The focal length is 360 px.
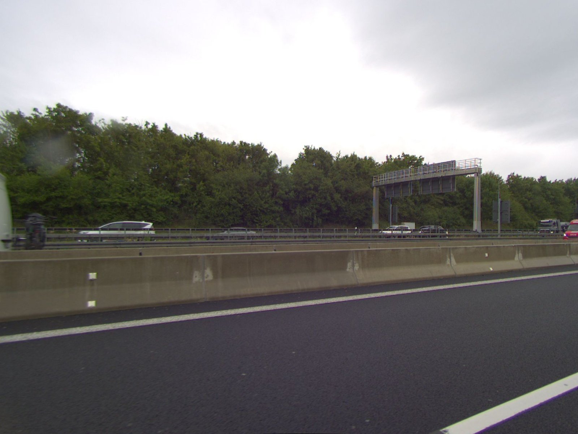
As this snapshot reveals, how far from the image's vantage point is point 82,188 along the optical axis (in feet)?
32.2

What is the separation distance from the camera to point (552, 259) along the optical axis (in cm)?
1258

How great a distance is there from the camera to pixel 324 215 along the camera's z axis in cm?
5309

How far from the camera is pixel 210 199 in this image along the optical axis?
143 feet

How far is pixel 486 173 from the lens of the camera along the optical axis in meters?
67.8

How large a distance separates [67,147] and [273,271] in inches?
1756

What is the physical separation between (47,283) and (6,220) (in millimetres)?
4883

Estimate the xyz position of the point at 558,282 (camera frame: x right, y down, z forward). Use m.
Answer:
(6.63, 1.55, 8.47)

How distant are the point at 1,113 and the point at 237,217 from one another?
89.7ft

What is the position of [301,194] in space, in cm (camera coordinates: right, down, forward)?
(190, -321, 5263)

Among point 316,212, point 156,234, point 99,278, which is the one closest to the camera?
point 99,278

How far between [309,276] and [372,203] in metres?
45.7

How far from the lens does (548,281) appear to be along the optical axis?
8709 millimetres

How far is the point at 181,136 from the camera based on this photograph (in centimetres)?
4996

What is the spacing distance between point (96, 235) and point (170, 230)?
16.0m

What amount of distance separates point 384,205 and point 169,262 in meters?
56.3

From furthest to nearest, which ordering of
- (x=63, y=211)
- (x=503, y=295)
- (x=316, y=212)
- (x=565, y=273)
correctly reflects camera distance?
(x=316, y=212) > (x=565, y=273) > (x=63, y=211) > (x=503, y=295)

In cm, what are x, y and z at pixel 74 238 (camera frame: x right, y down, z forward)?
(-566, 54, 967)

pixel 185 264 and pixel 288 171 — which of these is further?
pixel 288 171

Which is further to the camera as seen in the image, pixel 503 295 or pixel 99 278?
pixel 503 295

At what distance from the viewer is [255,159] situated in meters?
52.2

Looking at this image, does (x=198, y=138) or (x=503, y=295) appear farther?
(x=198, y=138)

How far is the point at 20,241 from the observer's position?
9.11 m
